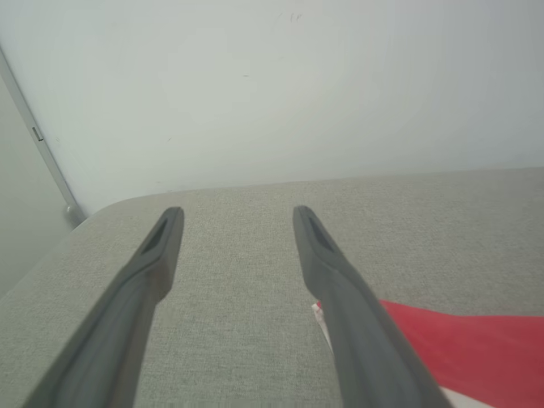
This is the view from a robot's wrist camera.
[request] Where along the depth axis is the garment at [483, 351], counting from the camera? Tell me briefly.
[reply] About 20.2 cm.
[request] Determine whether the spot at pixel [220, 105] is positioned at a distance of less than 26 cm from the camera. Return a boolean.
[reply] False
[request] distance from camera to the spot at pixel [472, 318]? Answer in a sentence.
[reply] It's roughly 22.1 cm from the lens.
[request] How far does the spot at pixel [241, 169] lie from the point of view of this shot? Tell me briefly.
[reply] 69.4 cm.
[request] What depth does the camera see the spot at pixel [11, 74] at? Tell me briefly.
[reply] Close to 58.9 cm.
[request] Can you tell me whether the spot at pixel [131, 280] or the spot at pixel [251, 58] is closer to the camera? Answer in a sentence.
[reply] The closer one is the spot at pixel [131, 280].
